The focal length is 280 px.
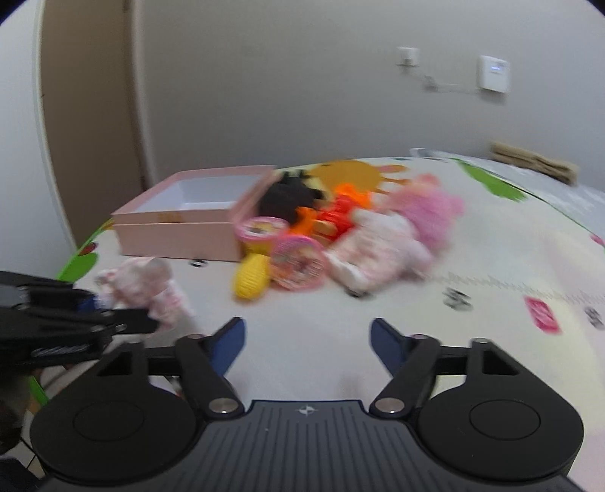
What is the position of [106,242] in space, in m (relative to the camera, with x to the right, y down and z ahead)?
(-0.353, -0.025, 0.408)

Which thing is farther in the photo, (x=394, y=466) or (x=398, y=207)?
(x=398, y=207)

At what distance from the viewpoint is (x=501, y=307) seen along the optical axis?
231 millimetres

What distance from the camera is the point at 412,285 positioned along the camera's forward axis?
10.85 inches

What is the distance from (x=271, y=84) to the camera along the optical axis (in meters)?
1.168

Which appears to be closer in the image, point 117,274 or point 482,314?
point 117,274

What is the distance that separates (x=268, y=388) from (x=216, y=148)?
1489 millimetres

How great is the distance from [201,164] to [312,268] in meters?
1.474

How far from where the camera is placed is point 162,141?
148.1 centimetres

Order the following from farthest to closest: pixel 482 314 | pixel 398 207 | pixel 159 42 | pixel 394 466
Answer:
pixel 159 42 > pixel 398 207 > pixel 482 314 > pixel 394 466

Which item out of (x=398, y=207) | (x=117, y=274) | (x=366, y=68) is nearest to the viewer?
(x=117, y=274)

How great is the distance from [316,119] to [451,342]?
4.037 ft

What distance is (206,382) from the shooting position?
0.209 feet

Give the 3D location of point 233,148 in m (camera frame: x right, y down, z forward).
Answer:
(-0.388, -0.577, 1.401)

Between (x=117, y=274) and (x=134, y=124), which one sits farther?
(x=134, y=124)

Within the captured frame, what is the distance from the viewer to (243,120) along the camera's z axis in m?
1.303

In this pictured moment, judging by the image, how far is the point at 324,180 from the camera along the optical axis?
1.774ft

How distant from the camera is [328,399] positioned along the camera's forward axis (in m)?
0.176

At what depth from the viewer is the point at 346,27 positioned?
933mm

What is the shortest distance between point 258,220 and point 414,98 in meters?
1.086

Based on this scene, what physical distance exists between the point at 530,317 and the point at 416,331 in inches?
5.10

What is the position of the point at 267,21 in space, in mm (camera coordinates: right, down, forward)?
(-185, -1112, 991)

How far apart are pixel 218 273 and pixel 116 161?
150.6 centimetres
